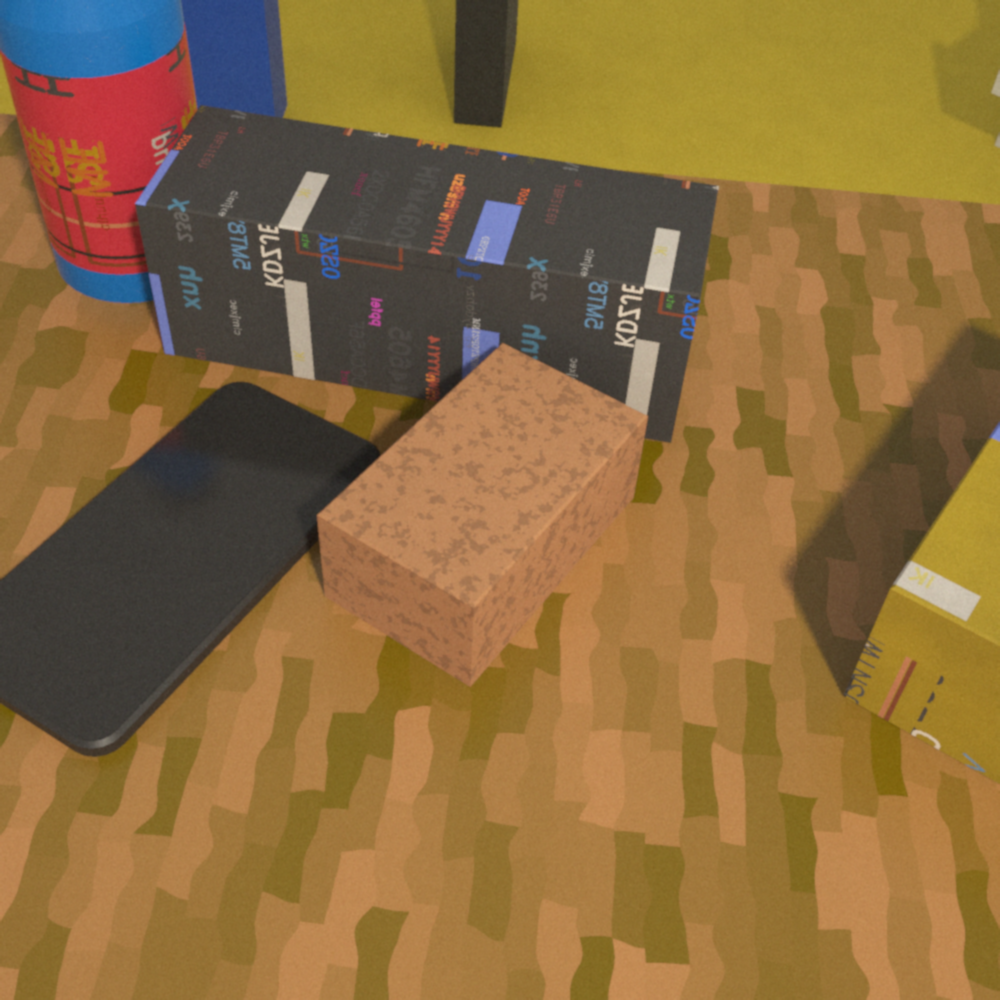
the phone located at (x=167, y=564) distance from viewpoint ... 44.1 cm.
the box located at (x=421, y=260) / the phone located at (x=167, y=564) distance ... 13.6 cm.
sensor-to-point at (x=869, y=934) distance ... 37.4 cm.
distance from camera to the box located at (x=421, y=260) ... 45.8 cm.
the point at (x=366, y=522) to the point at (x=370, y=257) dist ... 10.6 cm.
